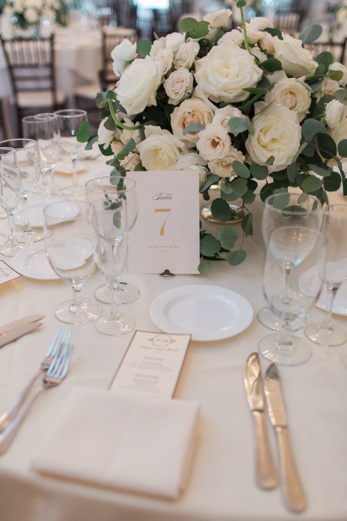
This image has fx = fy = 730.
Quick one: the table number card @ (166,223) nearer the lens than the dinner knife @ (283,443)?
Nope
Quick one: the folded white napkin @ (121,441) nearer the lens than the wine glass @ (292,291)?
Yep
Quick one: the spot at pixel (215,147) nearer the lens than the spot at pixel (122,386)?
Nope
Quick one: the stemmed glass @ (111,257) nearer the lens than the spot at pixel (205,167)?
Yep
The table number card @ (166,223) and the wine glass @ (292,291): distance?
Straight line: 300 mm.
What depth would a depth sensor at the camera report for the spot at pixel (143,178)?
Looks like 1207 mm.
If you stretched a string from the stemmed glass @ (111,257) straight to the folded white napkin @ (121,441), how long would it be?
Roughly 289 mm in a straight line.
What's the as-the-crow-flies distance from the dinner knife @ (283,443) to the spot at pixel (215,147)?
It's about 497 mm.
